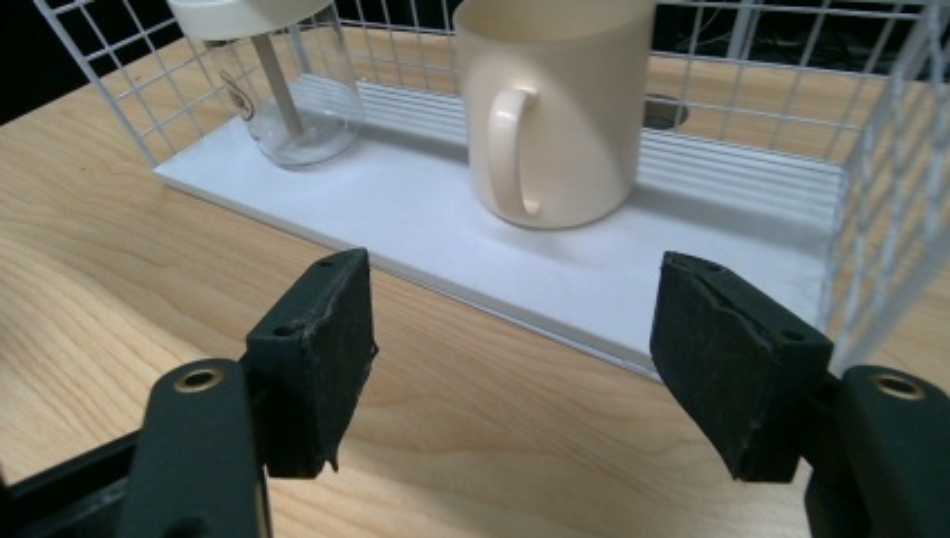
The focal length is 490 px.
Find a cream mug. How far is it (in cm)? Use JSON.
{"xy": [552, 52], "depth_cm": 17.9}
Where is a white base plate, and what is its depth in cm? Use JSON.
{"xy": [731, 205], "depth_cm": 23.5}
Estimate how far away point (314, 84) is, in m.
0.267
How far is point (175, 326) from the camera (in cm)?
24.9
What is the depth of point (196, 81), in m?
0.471
